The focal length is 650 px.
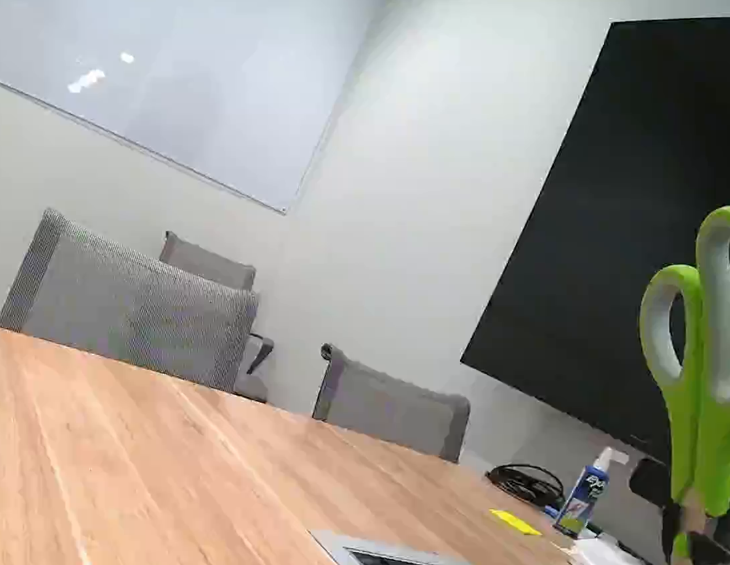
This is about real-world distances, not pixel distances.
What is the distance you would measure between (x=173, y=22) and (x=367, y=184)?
983 mm

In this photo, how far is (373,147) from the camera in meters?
2.66

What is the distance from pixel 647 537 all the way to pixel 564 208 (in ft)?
2.56

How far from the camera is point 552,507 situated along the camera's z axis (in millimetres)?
1476

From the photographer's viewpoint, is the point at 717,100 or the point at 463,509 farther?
the point at 717,100

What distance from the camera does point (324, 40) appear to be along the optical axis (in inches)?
114.94

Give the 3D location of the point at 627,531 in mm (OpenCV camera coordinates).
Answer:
(571, 511, 1397)

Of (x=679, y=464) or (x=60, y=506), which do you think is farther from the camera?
(x=60, y=506)

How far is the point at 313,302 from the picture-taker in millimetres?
2606

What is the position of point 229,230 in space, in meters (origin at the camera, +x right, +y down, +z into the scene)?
(-0.562, -0.245, 2.837)

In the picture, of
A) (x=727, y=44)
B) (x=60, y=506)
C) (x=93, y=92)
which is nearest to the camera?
(x=60, y=506)

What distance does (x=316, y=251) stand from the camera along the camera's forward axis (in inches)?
106.91

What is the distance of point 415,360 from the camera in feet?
6.84

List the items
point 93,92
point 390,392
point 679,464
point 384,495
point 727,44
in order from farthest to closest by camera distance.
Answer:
point 93,92
point 727,44
point 390,392
point 384,495
point 679,464

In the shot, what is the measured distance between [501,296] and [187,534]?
1350 mm

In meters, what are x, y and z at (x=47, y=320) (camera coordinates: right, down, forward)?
(-0.558, 0.049, 1.088)

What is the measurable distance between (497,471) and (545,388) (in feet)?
0.71

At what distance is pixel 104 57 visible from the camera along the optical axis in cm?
243.7

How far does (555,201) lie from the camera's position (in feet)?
5.68

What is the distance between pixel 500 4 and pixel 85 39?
4.838 ft

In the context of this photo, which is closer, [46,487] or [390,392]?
[46,487]

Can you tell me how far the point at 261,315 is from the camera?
112.95 inches

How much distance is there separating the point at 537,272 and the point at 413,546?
41.55 inches
